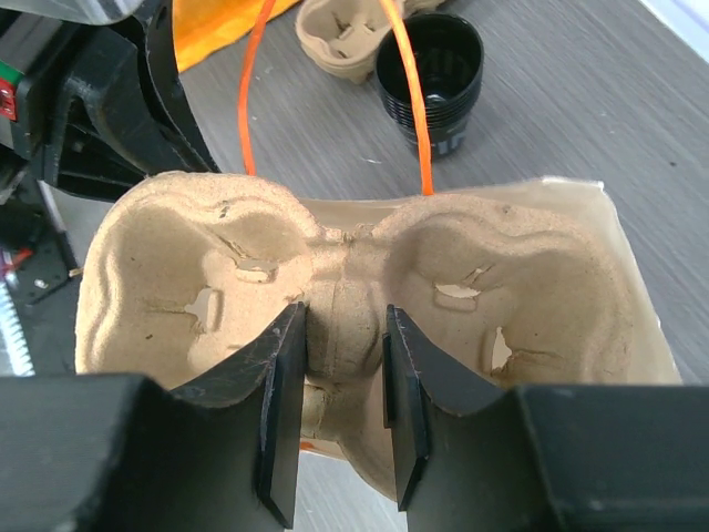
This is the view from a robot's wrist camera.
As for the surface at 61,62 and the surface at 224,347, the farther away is the surface at 224,347.
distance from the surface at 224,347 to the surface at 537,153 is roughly 384 millimetres
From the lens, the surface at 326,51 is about 454 millimetres away.
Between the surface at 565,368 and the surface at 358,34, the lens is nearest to the surface at 565,368.
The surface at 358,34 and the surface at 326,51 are 67 millimetres apart.
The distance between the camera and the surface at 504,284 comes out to 178 millimetres.
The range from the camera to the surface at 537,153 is 445 millimetres.
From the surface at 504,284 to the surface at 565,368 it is 39 millimetres.
